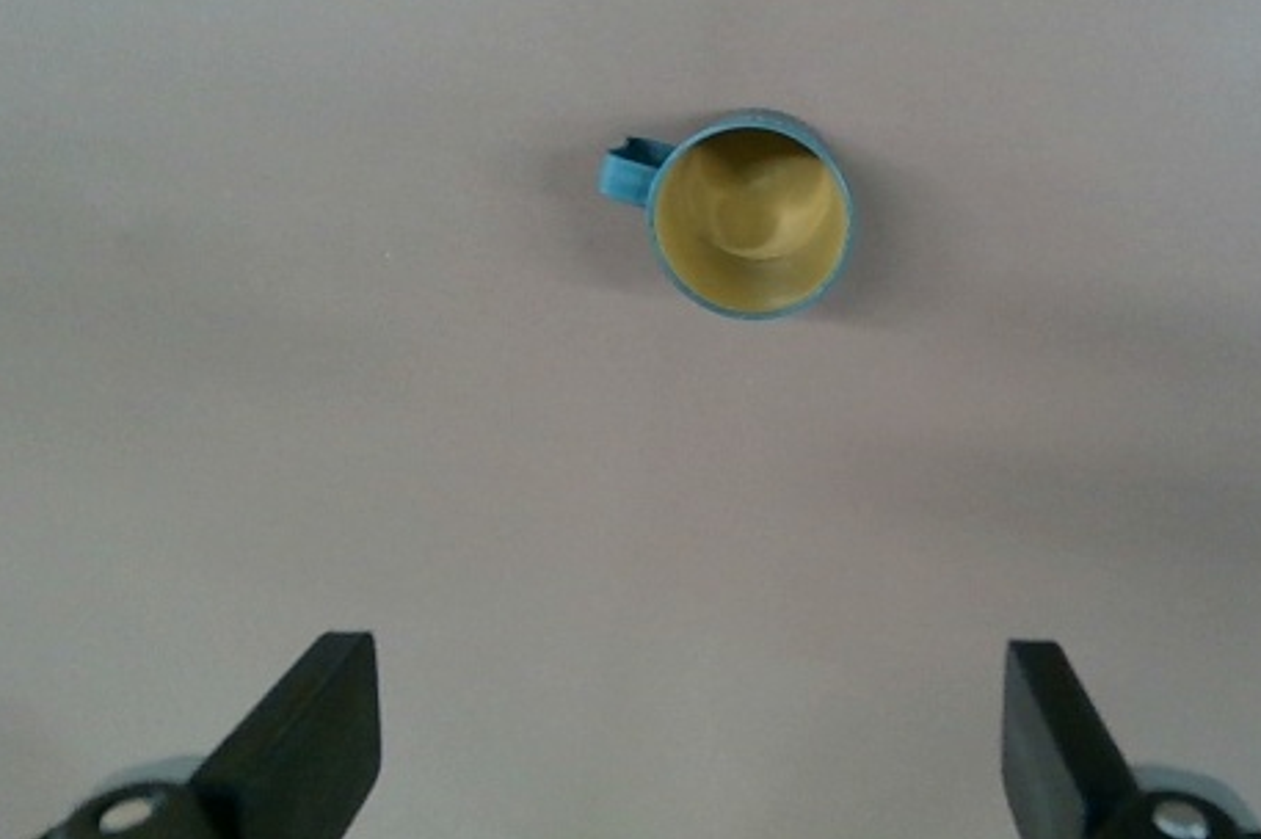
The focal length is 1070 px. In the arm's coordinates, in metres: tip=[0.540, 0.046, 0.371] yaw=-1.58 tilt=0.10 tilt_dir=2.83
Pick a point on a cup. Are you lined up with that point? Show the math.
Cup: at (749, 208)
Where the gripper would land: (764, 236)
Error right in the image ≈ -0.007 m
Error up in the image ≈ 0.014 m
Image right, in the arm's axes = (cos(yaw), sin(yaw)) = (cos(-1.58), sin(-1.58)) = (-0.009, -1.000)
Image up, in the arm's axes = (-sin(yaw), cos(yaw)) = (1.000, -0.009)
Move = error right × image right + error up × image up = -0.007 × (-0.009, -1.000) + 0.014 × (1.000, -0.009) = (0.014, 0.007) m
Target = tip + move = (0.540, 0.046) + (0.014, 0.007) = (0.554, 0.053) m
Length of the move = √(0.014² + 0.007²) = 0.016 m
Lined up (within 0.02 m)? 0.016 < 0.02, so yes
